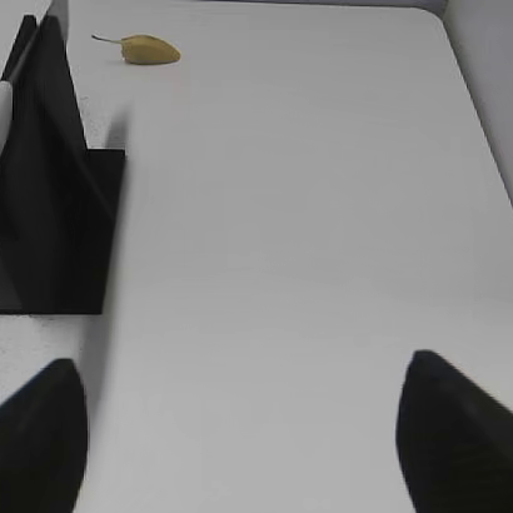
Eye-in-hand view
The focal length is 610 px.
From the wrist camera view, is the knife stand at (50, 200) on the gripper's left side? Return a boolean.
True
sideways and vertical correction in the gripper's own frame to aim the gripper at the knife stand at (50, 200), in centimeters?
Left 11.9 cm and down 4.4 cm
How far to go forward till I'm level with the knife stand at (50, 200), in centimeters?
27.8 cm
